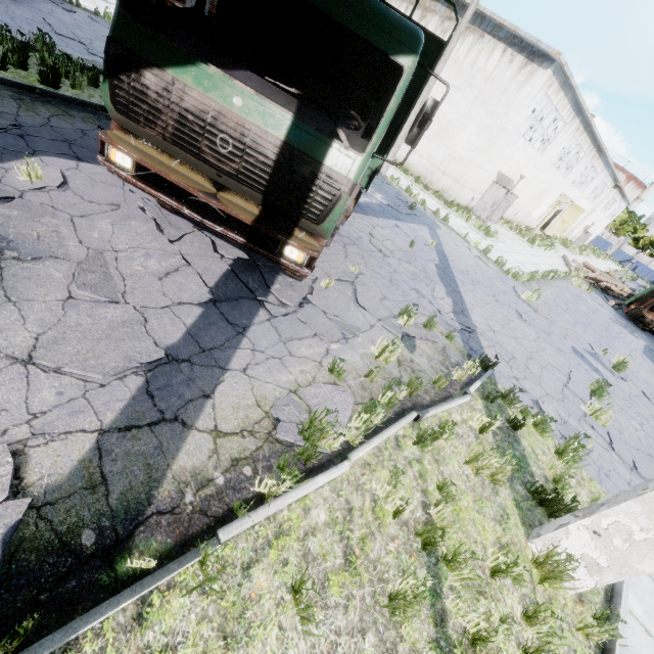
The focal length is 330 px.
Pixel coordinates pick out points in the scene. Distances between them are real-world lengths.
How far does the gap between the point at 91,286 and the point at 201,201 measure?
5.19 feet

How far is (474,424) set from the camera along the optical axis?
5.20 metres

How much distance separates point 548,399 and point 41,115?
38.0 feet

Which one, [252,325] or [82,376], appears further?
[252,325]

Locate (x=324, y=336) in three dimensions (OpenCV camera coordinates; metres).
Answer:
(-0.04, 0.15, 5.08)

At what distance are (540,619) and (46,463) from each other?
4.74m

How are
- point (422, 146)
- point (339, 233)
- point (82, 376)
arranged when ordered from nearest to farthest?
point (82, 376) → point (339, 233) → point (422, 146)

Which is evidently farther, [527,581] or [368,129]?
[368,129]

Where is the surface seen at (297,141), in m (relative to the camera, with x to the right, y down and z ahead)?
(-0.31, -1.97, 3.46)

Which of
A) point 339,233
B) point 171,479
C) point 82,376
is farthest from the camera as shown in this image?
point 339,233

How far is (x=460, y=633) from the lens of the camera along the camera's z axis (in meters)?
2.93

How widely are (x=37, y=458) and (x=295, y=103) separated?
3938 mm

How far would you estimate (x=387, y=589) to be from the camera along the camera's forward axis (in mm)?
2920

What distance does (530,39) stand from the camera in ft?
53.3

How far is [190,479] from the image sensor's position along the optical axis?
2834mm

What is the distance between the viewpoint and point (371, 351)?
5438 millimetres

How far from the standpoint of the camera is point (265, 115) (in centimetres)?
339

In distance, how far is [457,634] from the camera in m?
2.91

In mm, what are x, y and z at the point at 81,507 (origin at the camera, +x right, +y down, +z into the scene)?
(-1788, 1312, 2379)

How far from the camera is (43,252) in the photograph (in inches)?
150

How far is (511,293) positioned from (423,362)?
8.22 meters

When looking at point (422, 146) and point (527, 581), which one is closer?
point (527, 581)

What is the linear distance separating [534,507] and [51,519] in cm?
542
